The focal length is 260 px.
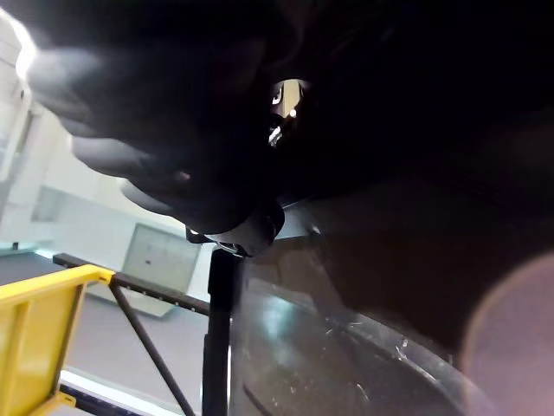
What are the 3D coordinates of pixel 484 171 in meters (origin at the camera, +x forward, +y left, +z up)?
(0.068, -0.055, 0.012)

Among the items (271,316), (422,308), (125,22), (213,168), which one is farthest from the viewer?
(271,316)

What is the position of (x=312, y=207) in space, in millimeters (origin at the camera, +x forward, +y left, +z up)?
(97, -15, 4)

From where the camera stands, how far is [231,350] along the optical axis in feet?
0.543

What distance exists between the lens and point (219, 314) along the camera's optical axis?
0.182 metres

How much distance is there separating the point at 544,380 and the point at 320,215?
0.243 ft

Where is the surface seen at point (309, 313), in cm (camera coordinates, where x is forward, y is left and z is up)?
(11.0, -1.6, -4.0)

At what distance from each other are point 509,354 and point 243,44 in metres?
0.094

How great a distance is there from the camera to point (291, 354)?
119 mm

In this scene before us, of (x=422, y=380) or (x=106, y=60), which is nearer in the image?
(x=106, y=60)

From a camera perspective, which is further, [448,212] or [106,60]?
[448,212]

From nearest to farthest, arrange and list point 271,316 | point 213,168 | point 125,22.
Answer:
point 125,22, point 213,168, point 271,316

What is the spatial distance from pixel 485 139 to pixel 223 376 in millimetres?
185

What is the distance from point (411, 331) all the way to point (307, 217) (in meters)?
0.050

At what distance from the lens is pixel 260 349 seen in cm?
13.3

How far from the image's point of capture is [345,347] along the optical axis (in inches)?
3.88

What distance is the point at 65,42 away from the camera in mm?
35

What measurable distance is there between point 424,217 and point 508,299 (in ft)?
0.093

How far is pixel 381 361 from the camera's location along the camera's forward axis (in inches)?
3.49

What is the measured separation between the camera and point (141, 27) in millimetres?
34

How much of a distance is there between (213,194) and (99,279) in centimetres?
77.3

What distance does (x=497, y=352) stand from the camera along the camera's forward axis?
0.068 meters

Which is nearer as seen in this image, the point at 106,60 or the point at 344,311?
the point at 106,60
